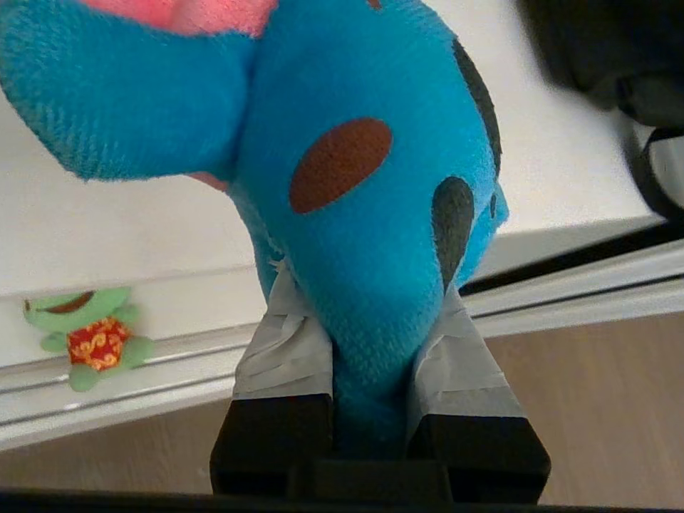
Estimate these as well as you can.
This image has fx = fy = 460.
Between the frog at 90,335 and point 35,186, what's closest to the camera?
That would be point 35,186.
